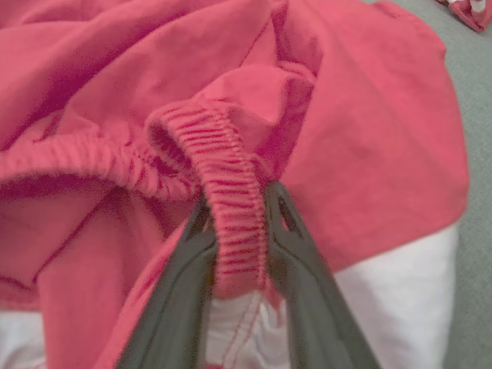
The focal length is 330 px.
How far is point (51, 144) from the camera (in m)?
0.094
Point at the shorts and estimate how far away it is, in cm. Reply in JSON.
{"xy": [80, 55], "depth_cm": 11.4}
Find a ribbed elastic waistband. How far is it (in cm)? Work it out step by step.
Location: (229, 205)
Opposite edges: (188, 101), (257, 289)
Apparent size = √((257 - 188)² + (289 - 101)²) = 200 px
Real size ≈ 5.5 cm
Distance = focal length × real size / apparent size = 330 × 5.5 / 200 = 9.1 cm
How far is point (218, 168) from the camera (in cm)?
8.9
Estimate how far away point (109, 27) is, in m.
0.117
